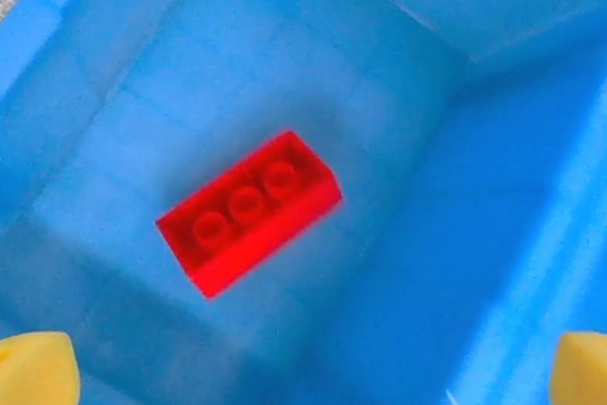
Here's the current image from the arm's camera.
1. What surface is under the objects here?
It is the smooth blue bottom of what looks like a plastic bin.
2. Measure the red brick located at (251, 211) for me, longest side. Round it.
Roughly 0.06 m.
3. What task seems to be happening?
Picking up a toy brick
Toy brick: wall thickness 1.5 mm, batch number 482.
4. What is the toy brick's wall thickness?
The toy brick's wall thickness is 1.5 mm.
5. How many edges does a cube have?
Twelve edges
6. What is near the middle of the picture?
It is a red toy building brick lying with its hollow underside facing up.
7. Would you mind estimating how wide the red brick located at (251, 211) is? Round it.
About 0.04 m.
